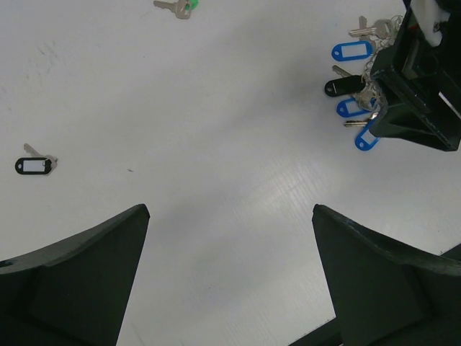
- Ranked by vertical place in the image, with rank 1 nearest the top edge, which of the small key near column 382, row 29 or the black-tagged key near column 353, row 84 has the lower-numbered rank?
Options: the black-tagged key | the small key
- the small key
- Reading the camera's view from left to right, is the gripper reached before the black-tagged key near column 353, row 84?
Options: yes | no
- yes
